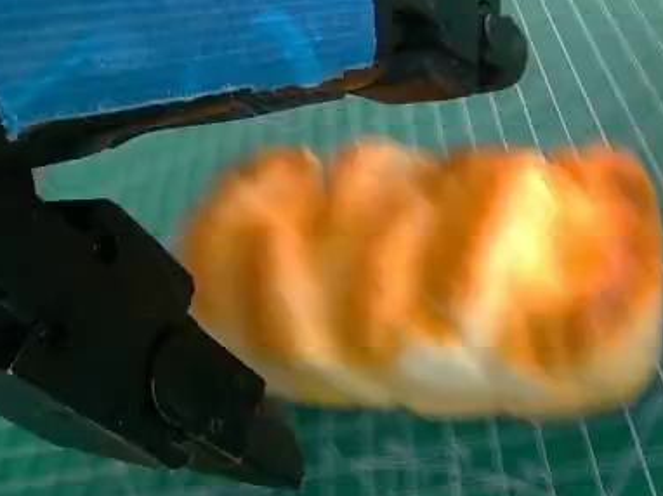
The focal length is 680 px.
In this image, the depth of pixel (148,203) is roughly 9.8 in.
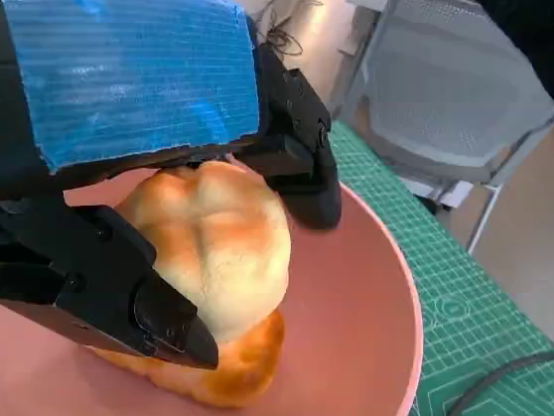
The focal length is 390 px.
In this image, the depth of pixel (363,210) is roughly 8.7 in.
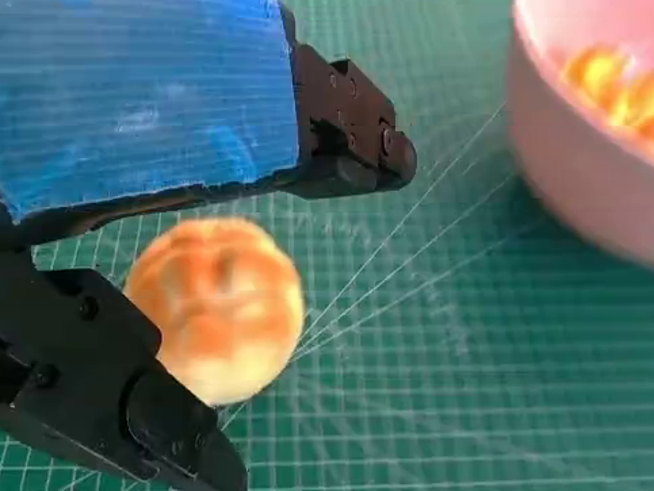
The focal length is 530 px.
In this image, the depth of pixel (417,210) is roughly 11.3 in.
